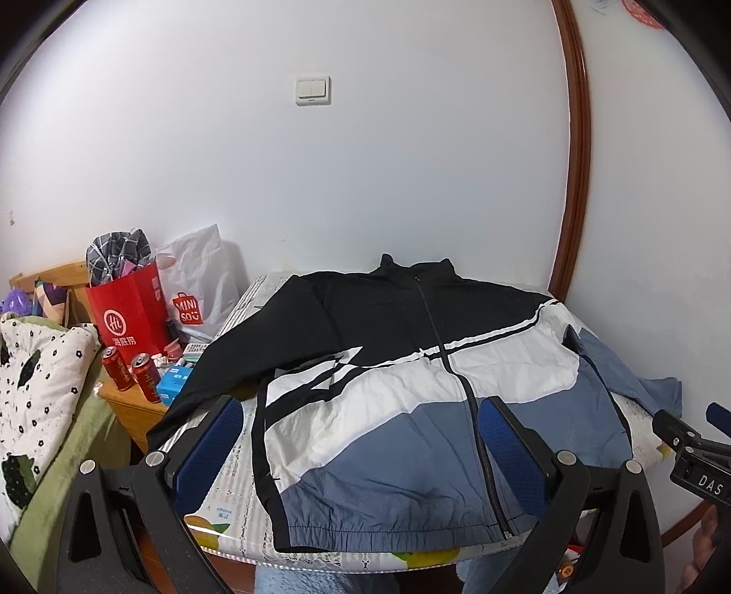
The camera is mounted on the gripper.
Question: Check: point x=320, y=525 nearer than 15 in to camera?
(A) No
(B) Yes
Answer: B

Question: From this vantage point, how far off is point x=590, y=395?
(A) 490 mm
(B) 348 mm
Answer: B

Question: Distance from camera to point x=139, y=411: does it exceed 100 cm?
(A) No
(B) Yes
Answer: A

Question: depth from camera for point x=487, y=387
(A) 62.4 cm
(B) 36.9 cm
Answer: B

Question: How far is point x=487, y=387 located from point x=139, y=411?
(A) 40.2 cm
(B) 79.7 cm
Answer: B

